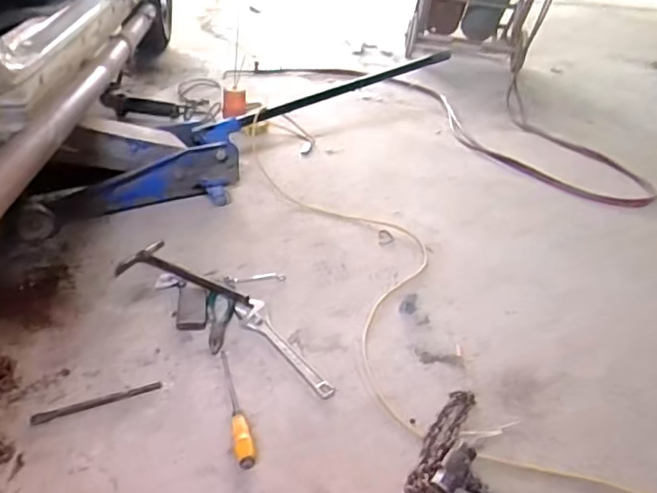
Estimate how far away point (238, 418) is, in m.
0.92
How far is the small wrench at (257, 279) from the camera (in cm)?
124.0
